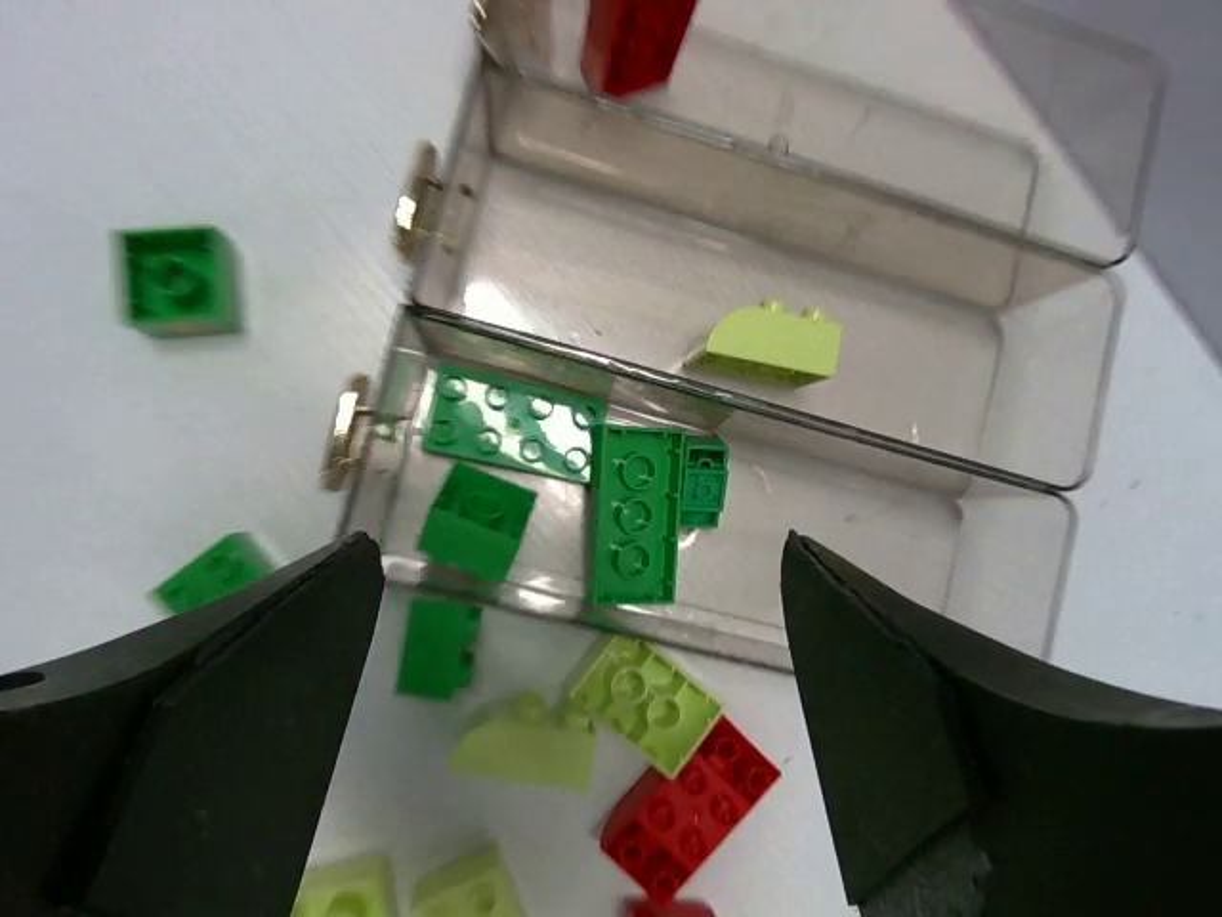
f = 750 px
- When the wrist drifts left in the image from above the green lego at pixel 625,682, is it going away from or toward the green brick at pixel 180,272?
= toward
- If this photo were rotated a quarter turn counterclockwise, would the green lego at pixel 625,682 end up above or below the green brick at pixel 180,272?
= above
